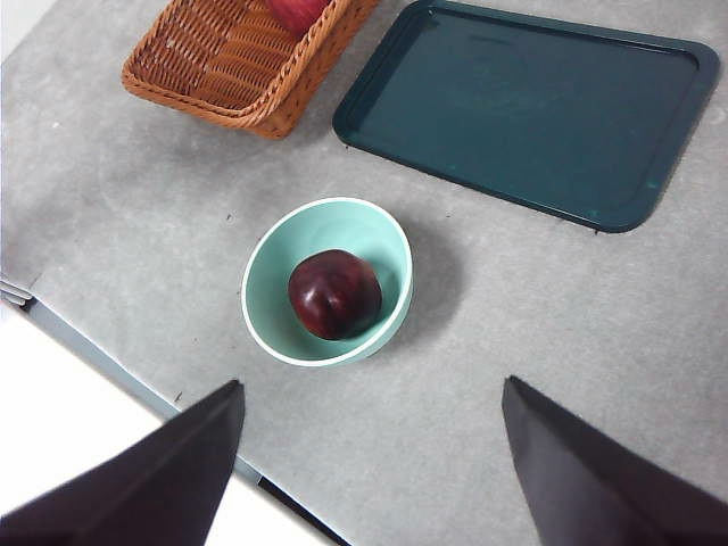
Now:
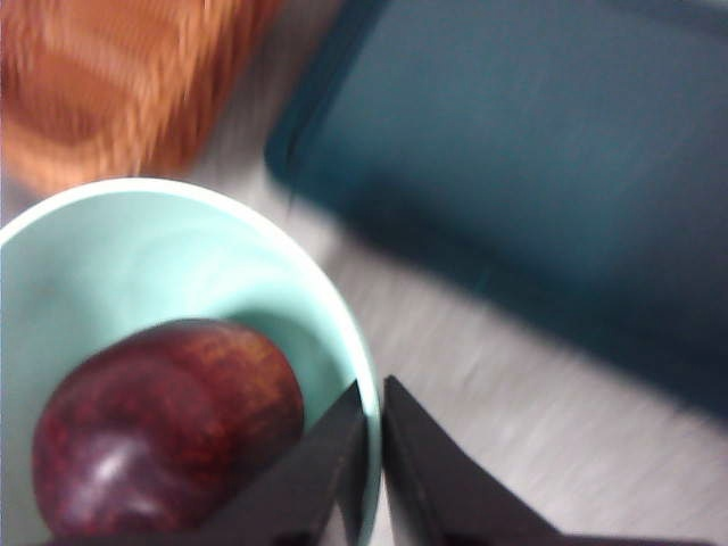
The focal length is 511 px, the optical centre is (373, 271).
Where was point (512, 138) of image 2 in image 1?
[478, 98]
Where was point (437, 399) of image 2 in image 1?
[432, 231]
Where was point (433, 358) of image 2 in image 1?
[431, 211]
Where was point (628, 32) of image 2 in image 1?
[542, 43]
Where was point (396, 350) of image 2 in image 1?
[410, 209]
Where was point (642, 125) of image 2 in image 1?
[547, 87]
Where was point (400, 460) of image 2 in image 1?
on the gripper
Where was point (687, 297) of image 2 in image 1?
[567, 166]
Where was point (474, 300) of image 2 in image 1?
[454, 179]
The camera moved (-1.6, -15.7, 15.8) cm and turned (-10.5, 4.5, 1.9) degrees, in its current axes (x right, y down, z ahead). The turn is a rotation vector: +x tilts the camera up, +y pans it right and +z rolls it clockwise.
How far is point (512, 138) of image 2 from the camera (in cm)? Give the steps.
In image 1: (478, 98)
Lens distortion: small
With the camera's turn undone = (478, 98) rotated by (10.5, -4.5, -1.9) degrees = (436, -15)
Disparity in y = -15 - 138 = -153 px
Pixels from centre = -15 - 271 = -286 px
Depth = (focal length * move down - pixels from centre * move ahead) / disparity = (511 * (-15.7) - (-286) * 15.8) / (-153) = (-8022.7 - (-4518.8)) / (-153) = -3503.9 / (-153) = 22.9 cm
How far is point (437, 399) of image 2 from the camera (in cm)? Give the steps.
In image 1: (432, 231)
Lens distortion: small
With the camera's turn undone = (432, 231) rotated by (10.5, -4.5, -1.9) degrees = (390, 133)
Disparity in y = 133 - 399 = -266 px
Pixels from centre = 133 - 271 = -138 px
Depth = (focal length * move down - pixels from centre * move ahead) / disparity = (511 * (-15.7) - (-138) * 15.8) / (-266) = (-8022.7 - (-2180.4)) / (-266) = -5842.3 / (-266) = 22.0 cm
